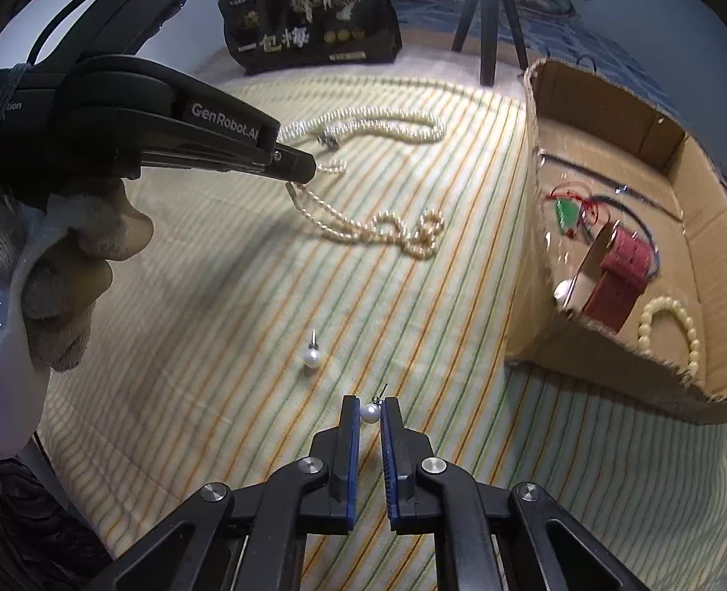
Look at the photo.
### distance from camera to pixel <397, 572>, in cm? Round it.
10 centimetres

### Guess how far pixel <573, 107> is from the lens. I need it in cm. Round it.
20 centimetres

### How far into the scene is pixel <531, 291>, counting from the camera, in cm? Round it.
10 centimetres

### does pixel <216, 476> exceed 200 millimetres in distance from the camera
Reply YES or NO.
NO

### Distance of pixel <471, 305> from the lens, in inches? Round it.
6 inches

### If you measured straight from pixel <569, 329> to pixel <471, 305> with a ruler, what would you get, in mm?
70 millimetres

